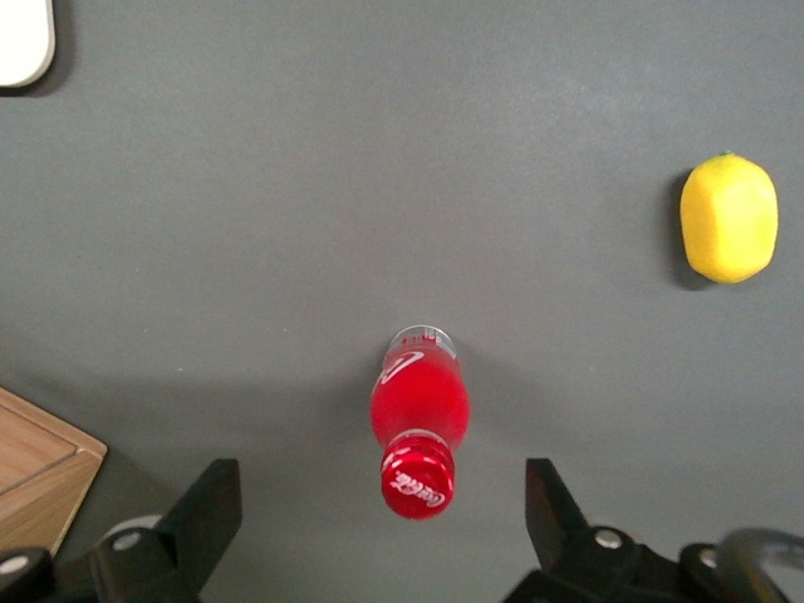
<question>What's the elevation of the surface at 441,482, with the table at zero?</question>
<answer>Its height is 18.5 centimeters.</answer>
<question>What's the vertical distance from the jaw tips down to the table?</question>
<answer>The drop is 20.3 centimeters.</answer>
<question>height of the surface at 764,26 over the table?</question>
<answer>Its height is 0.0 centimeters.</answer>
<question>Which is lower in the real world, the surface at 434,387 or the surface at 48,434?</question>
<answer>It's the surface at 48,434.</answer>
